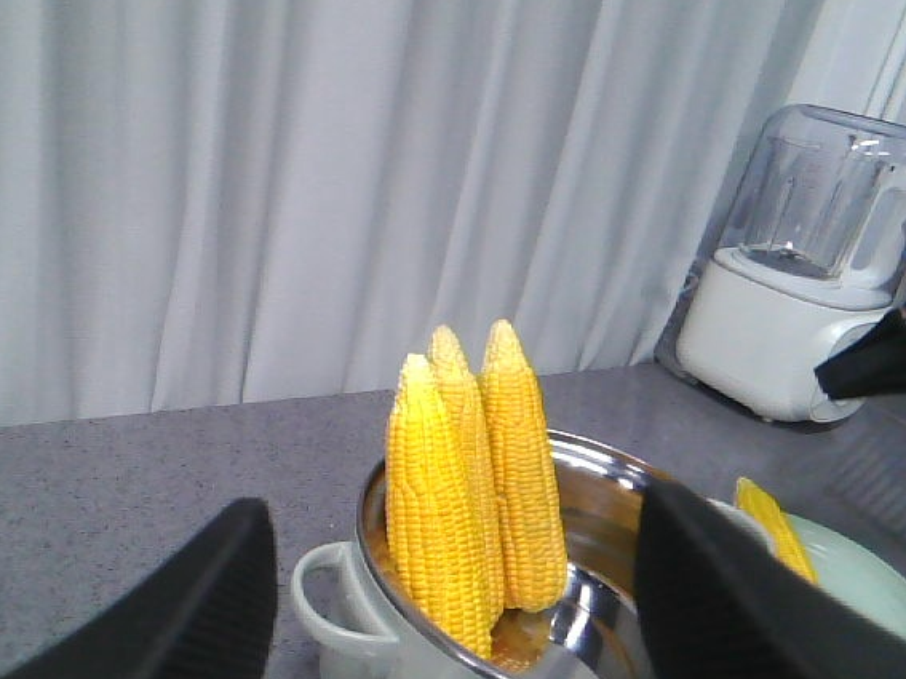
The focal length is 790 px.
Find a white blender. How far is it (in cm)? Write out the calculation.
Pixel: (812, 262)
Opposite edges: (755, 412), (878, 121)
Apparent size = sqrt((878 - 755)**2 + (412 - 121)**2) = 316 px
Physical size ~ 36.1 cm
Depth = focal length * physical size / apparent size = 790 * 36.1 / 316 = 90.2 cm
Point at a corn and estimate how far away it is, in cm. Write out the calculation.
Pixel: (513, 403)
Opposite edges: (506, 321), (539, 609)
Apparent size = sqrt((539 - 506)**2 + (609 - 321)**2) = 290 px
Physical size ~ 18.0 cm
Depth = focal length * physical size / apparent size = 790 * 18.0 / 290 = 49.0 cm
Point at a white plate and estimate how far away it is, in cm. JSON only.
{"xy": [854, 574], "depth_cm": 69.0}
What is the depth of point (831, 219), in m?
0.95
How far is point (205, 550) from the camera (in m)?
0.10
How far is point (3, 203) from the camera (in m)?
0.57
